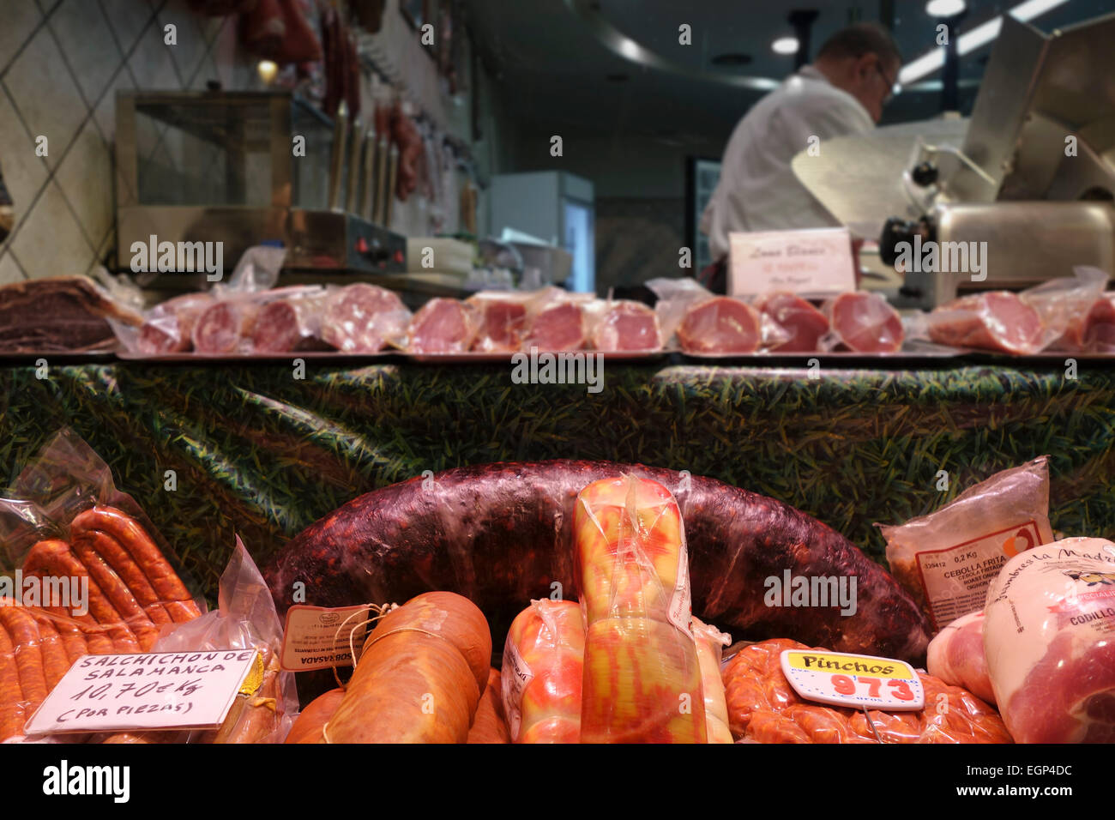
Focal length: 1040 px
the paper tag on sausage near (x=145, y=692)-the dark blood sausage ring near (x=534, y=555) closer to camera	paper tag on sausage
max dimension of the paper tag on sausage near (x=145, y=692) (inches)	5.3
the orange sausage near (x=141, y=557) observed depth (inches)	29.1
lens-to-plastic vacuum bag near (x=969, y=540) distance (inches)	30.8
